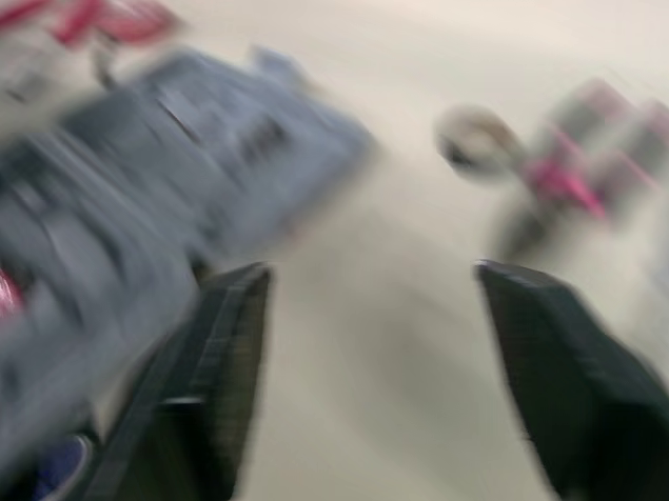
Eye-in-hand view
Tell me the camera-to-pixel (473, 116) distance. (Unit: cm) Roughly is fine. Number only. 28
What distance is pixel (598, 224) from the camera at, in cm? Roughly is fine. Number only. 20
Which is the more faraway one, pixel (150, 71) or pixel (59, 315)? pixel (150, 71)
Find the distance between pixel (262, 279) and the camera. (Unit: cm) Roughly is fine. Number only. 9
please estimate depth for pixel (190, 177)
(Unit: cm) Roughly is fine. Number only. 25
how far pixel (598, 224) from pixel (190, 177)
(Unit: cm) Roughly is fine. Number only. 23
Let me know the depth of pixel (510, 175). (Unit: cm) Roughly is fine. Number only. 24
